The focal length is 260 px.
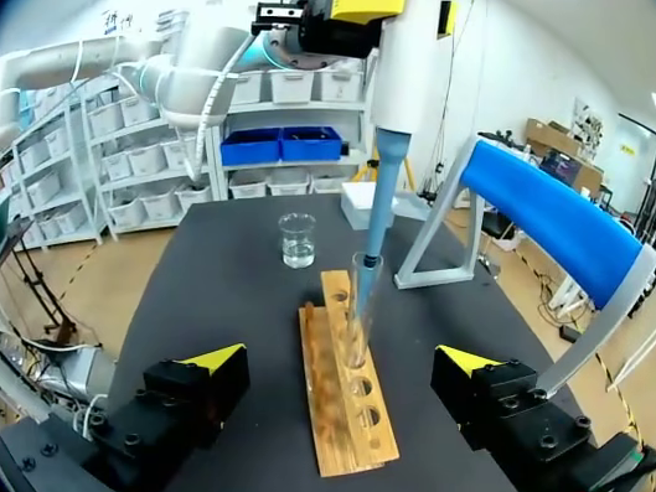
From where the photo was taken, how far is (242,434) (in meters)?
0.230

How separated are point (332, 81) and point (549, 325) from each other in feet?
7.171

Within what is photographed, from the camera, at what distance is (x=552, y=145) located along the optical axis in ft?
6.727

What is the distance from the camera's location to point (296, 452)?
0.714ft

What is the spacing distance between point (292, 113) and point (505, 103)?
2.319 meters

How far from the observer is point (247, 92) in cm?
149.5

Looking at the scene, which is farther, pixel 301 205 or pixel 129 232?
pixel 129 232

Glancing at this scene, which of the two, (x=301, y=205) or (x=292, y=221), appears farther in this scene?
(x=301, y=205)

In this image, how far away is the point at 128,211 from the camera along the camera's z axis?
169.0 centimetres

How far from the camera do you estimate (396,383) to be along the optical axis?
291mm

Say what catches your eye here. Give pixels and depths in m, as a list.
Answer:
- test tube [361,310]: 0.186 m

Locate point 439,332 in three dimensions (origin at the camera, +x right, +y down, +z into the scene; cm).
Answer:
(16.9, 13.2, 35.7)

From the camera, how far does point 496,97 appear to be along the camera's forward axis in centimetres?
207.1

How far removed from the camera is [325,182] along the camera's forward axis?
211.6 cm

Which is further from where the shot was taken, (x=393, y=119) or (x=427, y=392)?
(x=427, y=392)

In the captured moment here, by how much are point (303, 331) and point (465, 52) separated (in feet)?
9.418

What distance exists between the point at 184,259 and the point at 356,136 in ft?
6.958

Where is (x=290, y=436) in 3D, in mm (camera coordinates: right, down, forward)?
(-45, 212, 234)
